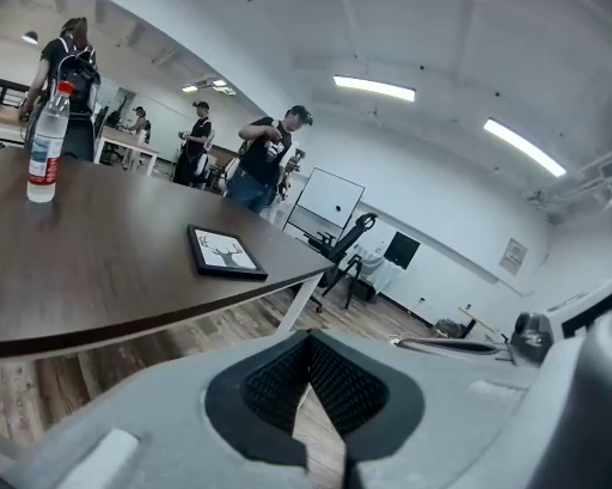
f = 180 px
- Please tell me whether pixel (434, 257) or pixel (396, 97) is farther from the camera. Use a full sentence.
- Comparing pixel (396, 97) and pixel (434, 257), the more distant object is pixel (434, 257).
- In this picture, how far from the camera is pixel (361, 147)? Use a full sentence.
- Pixel (361, 147) lies at roughly 10.7 feet from the camera.
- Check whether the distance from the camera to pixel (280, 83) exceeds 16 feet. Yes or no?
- no
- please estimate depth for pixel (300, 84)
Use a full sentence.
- The estimated depth of pixel (300, 84) from the camera is 9.7 feet.
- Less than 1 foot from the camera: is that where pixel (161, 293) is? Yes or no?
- yes
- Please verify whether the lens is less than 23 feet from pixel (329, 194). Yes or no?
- yes
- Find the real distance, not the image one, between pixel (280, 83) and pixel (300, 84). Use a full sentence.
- The Euclidean distance from pixel (280, 83) to pixel (300, 84) measures 1.8 feet.
